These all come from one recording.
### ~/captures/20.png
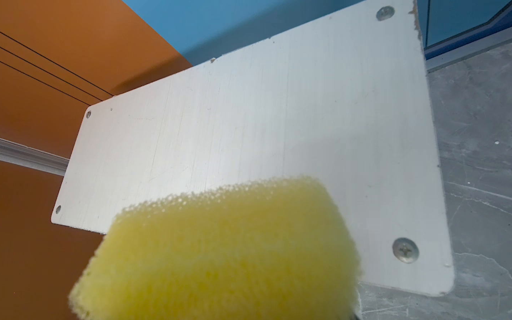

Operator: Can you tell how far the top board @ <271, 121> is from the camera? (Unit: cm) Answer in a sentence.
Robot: That's 21.6 centimetres.
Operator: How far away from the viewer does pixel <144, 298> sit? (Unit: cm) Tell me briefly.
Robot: Maybe 6.2 centimetres.
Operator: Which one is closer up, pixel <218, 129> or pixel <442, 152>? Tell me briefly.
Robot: Going with pixel <218, 129>.
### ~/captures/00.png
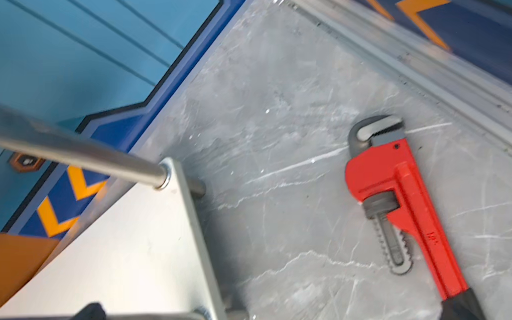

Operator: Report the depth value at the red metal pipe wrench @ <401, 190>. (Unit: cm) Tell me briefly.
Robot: About 29.9 centimetres from the camera.
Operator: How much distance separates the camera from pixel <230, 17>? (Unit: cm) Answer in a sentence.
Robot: That's 55.1 centimetres.
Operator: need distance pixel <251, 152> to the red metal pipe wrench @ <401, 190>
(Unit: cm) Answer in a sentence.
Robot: The distance is about 19.2 centimetres.
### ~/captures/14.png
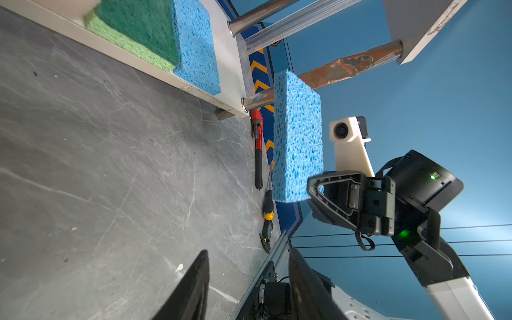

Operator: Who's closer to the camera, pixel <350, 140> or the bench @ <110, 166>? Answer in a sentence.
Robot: That's the bench @ <110, 166>.
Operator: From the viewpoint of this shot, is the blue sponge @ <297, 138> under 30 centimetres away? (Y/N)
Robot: Y
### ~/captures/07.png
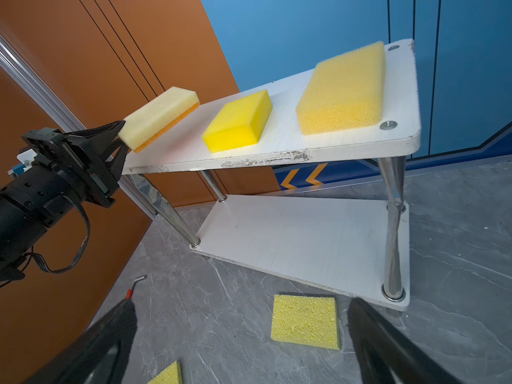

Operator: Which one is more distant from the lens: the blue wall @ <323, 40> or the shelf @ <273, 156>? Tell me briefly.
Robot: the blue wall
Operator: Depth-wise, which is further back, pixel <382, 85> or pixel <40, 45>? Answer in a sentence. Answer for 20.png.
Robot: Pixel <40, 45> is farther.
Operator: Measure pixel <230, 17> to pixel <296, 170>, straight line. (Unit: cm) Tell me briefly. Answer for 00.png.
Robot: Looks like 29.8 centimetres.
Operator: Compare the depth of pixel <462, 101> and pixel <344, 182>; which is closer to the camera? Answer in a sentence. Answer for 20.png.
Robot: I'd say pixel <344, 182>.
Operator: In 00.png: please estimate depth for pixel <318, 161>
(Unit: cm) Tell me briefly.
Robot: 37.5 centimetres from the camera.
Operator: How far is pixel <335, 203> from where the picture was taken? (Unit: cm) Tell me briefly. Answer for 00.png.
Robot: About 35.1 centimetres.
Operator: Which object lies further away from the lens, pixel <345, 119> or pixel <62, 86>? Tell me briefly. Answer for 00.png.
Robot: Pixel <62, 86>.
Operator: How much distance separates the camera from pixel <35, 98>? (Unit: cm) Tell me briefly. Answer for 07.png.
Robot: Somewhere near 63.7 centimetres.
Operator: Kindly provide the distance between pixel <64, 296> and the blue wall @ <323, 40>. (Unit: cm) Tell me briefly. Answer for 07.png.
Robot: Just about 97.5 centimetres.
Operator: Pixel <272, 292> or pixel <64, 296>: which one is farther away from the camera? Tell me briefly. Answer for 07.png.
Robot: Looks like pixel <64, 296>.
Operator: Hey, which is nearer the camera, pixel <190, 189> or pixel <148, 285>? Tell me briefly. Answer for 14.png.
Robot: Going with pixel <148, 285>.
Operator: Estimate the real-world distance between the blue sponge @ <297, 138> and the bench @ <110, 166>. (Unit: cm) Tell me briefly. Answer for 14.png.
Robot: Around 19.5 centimetres, point to point.
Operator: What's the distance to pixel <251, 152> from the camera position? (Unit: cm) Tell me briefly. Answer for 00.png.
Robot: Roughly 43.1 centimetres.
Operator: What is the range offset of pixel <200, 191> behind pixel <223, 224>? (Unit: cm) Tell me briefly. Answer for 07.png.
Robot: 21.8 centimetres farther.
